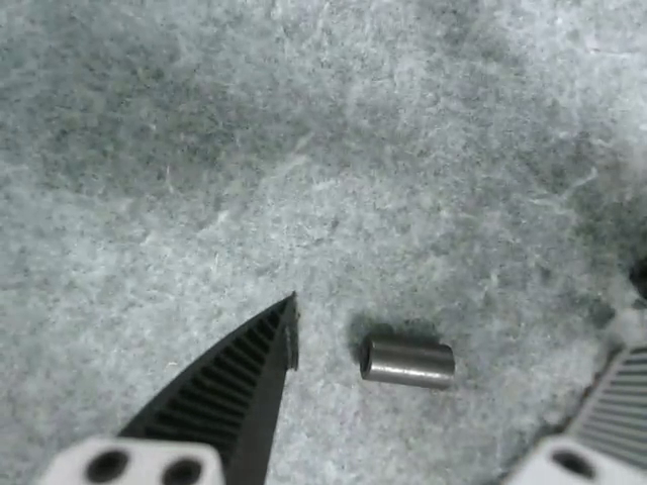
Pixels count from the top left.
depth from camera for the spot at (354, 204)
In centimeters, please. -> Around 18.6 centimeters
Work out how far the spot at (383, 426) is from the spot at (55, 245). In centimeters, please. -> Around 14.9 centimeters
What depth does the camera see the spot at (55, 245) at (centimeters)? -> Around 17.4 centimeters
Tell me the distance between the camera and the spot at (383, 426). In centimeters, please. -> Around 19.0 centimeters
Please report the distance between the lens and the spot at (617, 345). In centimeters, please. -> Around 20.0 centimeters
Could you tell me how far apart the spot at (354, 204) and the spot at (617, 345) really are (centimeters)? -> Around 13.1 centimeters
